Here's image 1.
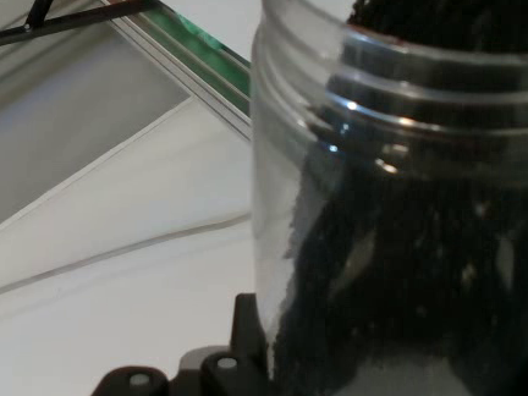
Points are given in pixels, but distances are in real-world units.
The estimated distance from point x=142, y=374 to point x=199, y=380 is 1.2 cm.
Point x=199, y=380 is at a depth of 14.2 cm.
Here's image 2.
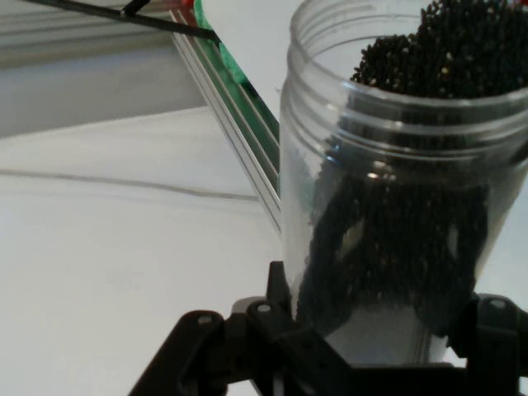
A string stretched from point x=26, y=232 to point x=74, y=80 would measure 38.9 cm.
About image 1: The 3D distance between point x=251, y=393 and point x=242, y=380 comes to 0.6 cm.
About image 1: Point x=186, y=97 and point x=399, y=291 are 87.2 cm apart.
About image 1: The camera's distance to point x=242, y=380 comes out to 12.9 cm.
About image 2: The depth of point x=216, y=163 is 85.9 cm.
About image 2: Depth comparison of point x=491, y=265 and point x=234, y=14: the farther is point x=234, y=14.
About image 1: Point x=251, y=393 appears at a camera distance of 12.3 cm.
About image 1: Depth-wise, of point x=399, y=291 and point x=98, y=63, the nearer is point x=399, y=291.
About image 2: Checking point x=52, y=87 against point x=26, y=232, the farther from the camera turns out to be point x=52, y=87.
